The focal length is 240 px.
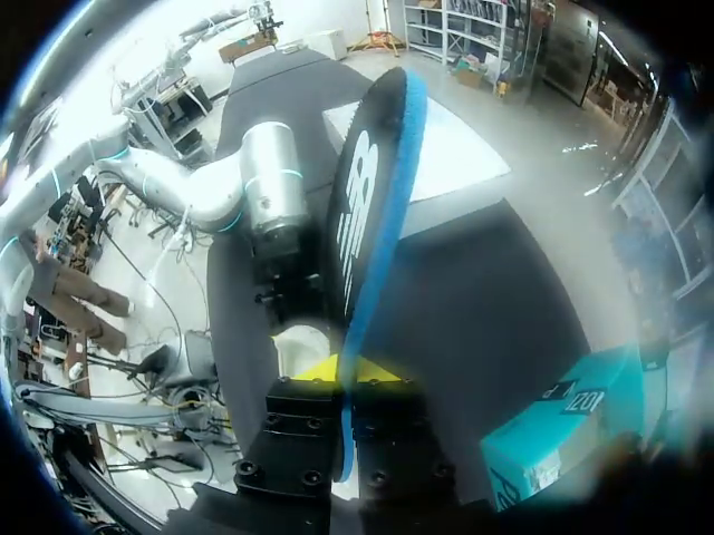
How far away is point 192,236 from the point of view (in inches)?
61.86

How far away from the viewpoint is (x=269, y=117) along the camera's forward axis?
28.77 inches

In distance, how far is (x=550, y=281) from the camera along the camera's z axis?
1.128 feet

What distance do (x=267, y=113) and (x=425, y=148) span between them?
72.3 cm

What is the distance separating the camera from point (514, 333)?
0.324 meters

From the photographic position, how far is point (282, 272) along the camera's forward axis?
0.336m

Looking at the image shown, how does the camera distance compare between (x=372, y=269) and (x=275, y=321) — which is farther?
(x=275, y=321)

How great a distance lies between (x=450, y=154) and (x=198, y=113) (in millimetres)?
4486

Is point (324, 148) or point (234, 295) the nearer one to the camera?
point (234, 295)

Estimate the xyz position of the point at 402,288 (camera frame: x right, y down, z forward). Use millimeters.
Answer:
(89, 30, 393)

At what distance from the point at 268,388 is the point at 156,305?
1.732 meters

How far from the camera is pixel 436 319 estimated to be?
0.362 metres

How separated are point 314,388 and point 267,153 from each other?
0.347 m

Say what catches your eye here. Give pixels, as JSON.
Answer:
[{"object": "insole", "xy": [362, 211]}]

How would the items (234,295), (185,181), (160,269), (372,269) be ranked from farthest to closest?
(160,269), (234,295), (185,181), (372,269)

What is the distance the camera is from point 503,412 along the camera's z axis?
0.899 ft

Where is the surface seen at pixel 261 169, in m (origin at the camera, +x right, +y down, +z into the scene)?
(-0.134, -0.153, 0.318)

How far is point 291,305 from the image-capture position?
14.44 inches
